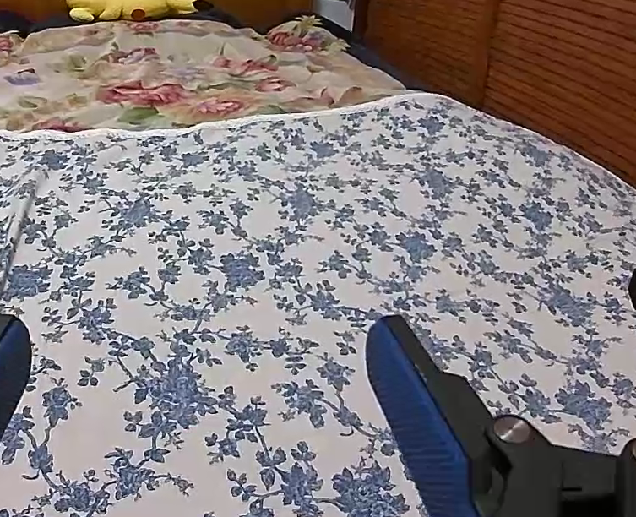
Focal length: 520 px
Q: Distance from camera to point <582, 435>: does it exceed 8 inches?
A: yes
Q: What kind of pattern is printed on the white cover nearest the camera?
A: Blue floral pattern
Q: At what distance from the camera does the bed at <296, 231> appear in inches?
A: 23.5
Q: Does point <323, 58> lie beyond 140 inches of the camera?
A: no
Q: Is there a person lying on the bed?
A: No
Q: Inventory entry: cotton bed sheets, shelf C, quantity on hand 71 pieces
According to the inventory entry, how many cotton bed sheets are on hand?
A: 71 pieces
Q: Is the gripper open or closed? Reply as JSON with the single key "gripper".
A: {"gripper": "open"}
